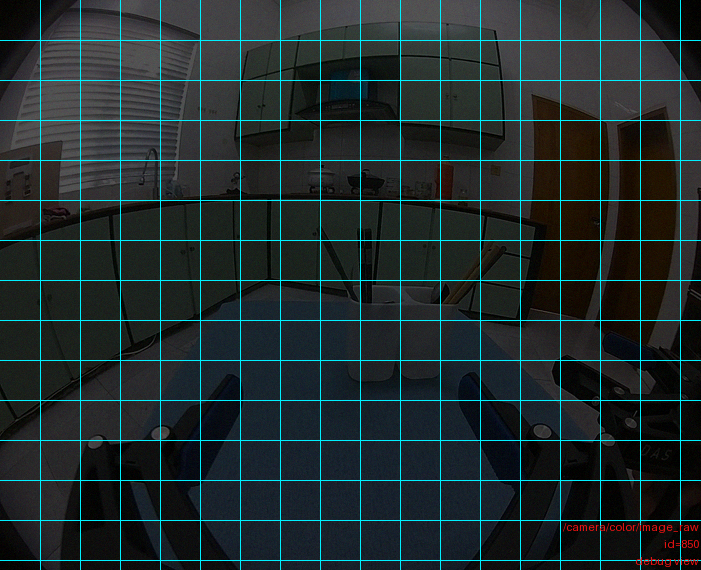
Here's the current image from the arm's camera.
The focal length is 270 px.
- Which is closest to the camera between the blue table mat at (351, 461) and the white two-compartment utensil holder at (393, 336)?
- The blue table mat
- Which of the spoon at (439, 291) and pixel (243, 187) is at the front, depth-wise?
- The spoon at (439, 291)
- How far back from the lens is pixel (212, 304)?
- About 164 cm
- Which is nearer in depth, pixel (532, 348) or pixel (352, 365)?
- Pixel (352, 365)
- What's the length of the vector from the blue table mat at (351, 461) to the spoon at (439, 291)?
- About 26 cm
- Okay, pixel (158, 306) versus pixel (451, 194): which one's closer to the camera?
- Pixel (158, 306)
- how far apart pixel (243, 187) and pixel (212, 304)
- About 136 cm
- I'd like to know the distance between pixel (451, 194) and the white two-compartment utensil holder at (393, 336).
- About 165 cm
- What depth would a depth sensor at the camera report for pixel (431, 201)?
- About 178 cm
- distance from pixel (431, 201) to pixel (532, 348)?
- About 123 cm
